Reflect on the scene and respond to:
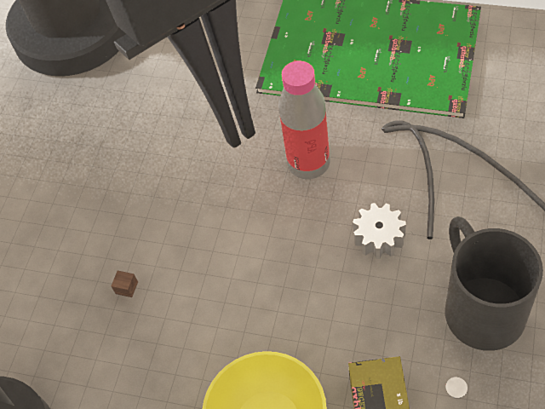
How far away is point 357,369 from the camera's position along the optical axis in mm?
732

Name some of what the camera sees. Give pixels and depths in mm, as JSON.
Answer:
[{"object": "mug", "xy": [492, 279], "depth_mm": 800}, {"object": "coin", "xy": [456, 388], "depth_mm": 751}]

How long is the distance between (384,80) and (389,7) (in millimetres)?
111

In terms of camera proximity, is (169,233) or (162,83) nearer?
(169,233)

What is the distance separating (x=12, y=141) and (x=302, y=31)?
1.151 feet

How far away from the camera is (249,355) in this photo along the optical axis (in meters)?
0.752

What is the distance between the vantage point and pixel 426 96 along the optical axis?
917 millimetres

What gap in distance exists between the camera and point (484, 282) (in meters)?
0.800

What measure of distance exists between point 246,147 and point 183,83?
0.121 meters

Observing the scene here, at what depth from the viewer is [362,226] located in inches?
32.54

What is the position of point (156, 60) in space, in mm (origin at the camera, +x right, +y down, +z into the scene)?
(-136, -169, 999)

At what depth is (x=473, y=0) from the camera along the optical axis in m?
1.978

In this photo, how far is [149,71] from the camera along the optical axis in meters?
0.991

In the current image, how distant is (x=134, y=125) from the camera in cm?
95.0

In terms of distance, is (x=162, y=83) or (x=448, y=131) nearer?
(x=448, y=131)

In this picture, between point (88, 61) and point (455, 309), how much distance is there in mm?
511

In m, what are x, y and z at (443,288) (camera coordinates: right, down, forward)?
(0.162, 0.080, 0.806)
